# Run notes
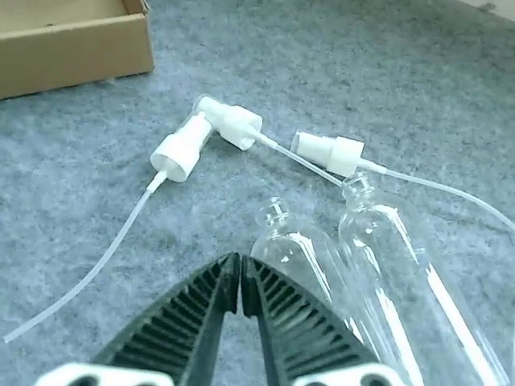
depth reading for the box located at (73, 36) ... 20.7 cm
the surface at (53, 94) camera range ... 23.2 cm
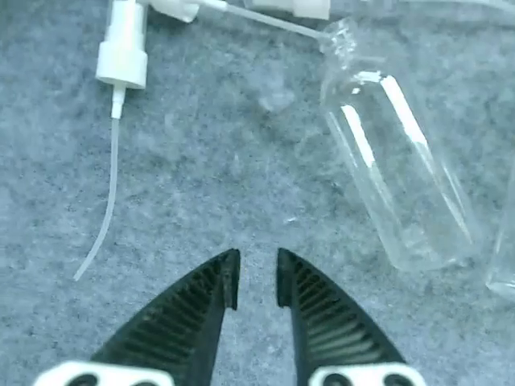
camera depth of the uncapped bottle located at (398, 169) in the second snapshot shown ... 18.5 cm
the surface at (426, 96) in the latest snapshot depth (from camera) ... 18.1 cm
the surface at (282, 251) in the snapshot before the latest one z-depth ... 19.2 cm
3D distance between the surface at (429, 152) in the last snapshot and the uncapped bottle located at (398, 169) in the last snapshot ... 1.7 cm
